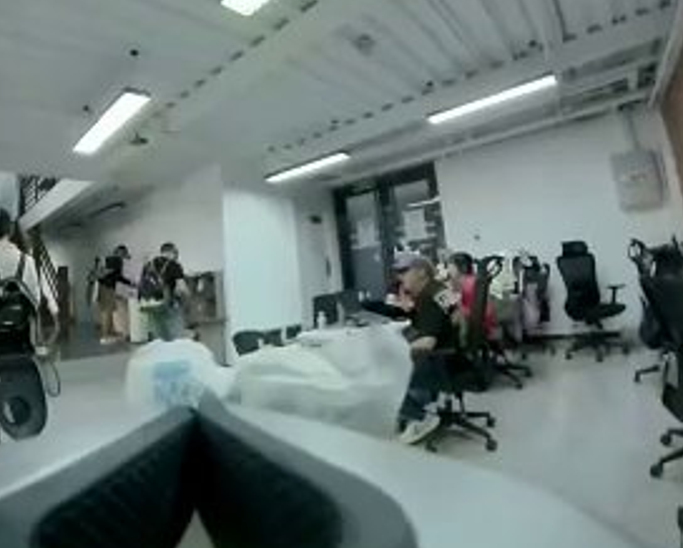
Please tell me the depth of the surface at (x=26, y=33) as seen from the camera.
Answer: It's about 151.1 centimeters away.
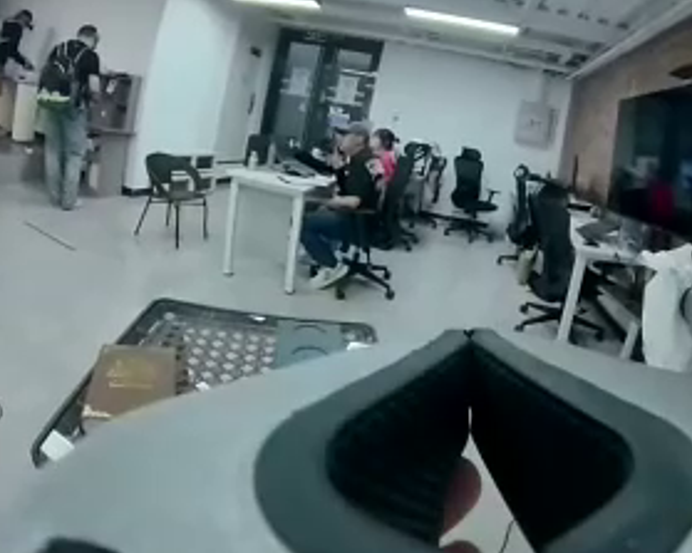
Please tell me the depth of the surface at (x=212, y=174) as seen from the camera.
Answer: It's about 485.6 centimeters away.
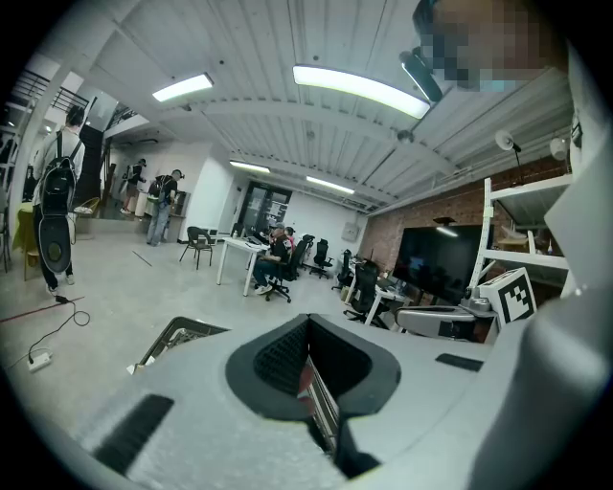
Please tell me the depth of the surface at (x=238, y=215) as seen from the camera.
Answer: It's about 489.7 centimeters away.
